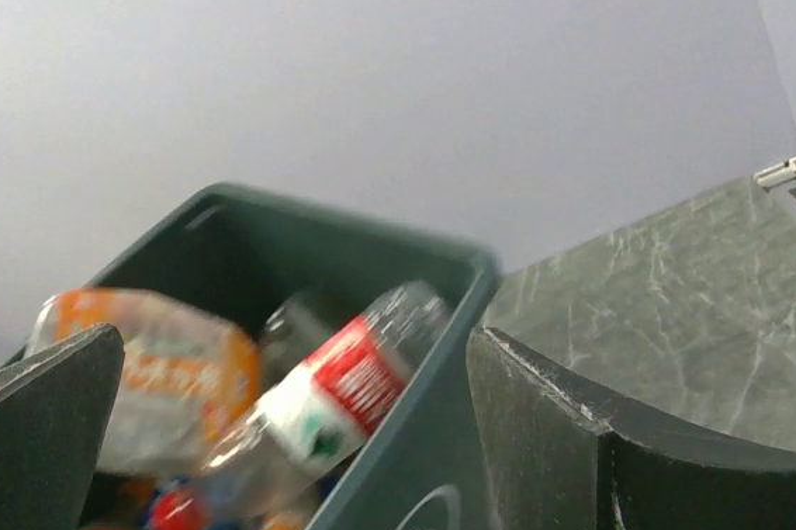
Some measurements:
Input: How far ahead of the fingertips is the bin at <251, 245>, measured along the gripper's pointing direction (millimeters)?
Output: 257
Input: Sideways move to line up with the bin at <251, 245>, please. Answer in millimeters. Positive means right.
Output: -51
